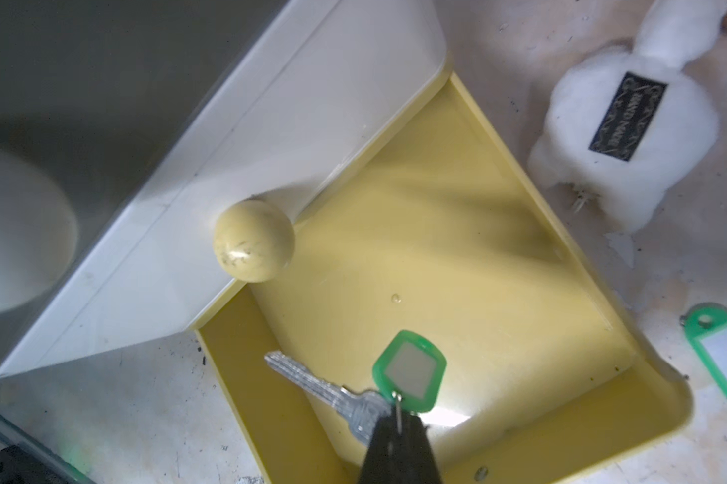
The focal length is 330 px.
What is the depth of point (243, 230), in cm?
11.2
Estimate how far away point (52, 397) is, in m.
0.343
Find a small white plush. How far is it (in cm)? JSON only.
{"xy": [620, 124], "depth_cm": 14.2}
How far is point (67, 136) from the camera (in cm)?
6.6
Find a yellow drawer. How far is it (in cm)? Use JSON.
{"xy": [465, 263], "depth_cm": 20.2}
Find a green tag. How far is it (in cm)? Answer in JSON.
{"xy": [410, 376], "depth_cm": 10.5}
